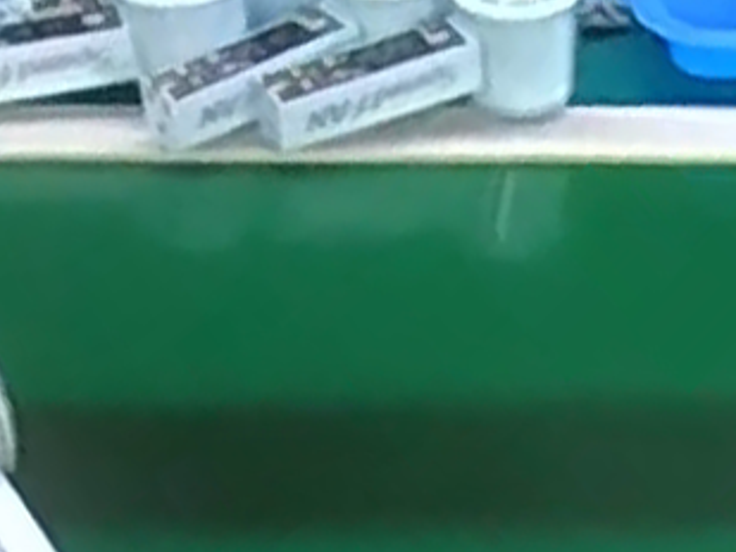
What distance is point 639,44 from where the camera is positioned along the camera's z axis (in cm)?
86.6

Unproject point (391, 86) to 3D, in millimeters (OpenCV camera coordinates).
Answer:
(11, -84, 787)

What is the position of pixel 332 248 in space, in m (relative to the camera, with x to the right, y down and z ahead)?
(-0.017, -0.013, 0.841)

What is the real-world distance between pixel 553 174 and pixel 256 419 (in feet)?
0.80

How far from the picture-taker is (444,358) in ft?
2.95

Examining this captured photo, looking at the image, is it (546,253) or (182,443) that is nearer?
(182,443)

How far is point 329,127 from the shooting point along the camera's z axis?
2.555 feet

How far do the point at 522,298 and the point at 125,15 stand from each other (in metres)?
0.24

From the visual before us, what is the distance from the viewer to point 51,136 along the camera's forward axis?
79.3 cm

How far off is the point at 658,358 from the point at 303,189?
0.698ft

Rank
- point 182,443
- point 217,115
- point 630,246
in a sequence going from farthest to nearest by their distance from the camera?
point 630,246 → point 217,115 → point 182,443

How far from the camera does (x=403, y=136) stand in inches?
31.21

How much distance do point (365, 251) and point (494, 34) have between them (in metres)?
0.12

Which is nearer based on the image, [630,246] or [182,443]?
[182,443]

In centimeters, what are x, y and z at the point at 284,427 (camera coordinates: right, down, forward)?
(-3.0, 5.4, 64.1)

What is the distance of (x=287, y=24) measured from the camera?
0.79 metres

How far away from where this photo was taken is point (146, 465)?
2.046 feet

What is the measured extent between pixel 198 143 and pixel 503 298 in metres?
0.18

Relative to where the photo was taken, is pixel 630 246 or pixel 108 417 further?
pixel 630 246

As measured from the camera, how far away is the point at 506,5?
77.8cm

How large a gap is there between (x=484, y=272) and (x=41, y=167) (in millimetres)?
215

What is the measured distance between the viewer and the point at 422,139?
31.22 inches

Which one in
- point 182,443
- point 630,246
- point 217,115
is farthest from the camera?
point 630,246
